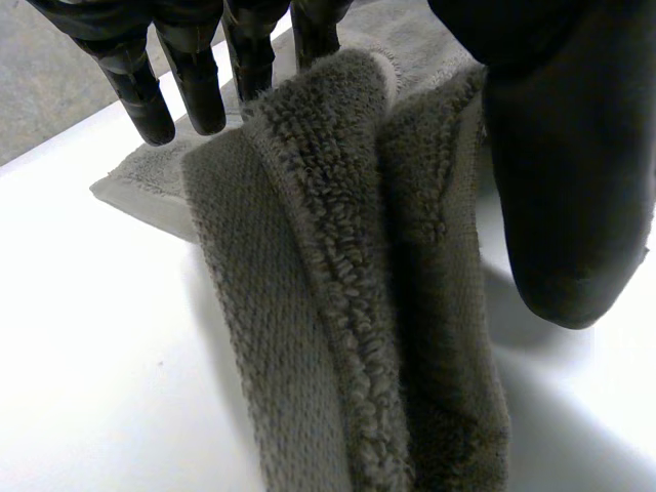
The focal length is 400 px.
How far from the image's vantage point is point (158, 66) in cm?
61.7

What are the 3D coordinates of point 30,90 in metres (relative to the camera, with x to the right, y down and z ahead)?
(-0.419, -0.223, 0.559)

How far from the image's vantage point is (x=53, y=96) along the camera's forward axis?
57.5 centimetres

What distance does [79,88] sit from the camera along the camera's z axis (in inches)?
23.02

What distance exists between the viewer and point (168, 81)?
58.2cm

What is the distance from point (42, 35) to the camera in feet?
1.775

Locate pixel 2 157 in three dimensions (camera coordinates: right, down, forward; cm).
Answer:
(-47.1, -13.3, 57.6)

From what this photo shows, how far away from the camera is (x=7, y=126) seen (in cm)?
56.5

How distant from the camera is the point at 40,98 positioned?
0.569m

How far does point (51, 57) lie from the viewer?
0.555 meters

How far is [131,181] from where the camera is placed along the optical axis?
0.271 m
